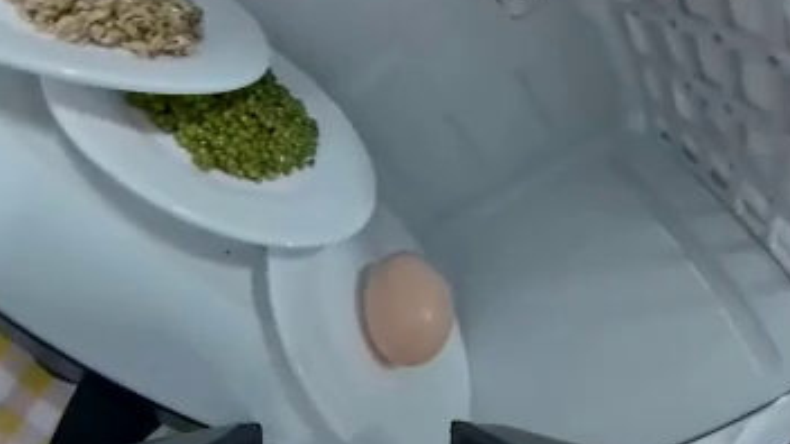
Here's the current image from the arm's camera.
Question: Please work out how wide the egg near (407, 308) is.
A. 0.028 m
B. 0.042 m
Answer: B

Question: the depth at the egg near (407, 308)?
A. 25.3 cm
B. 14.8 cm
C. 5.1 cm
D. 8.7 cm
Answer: B

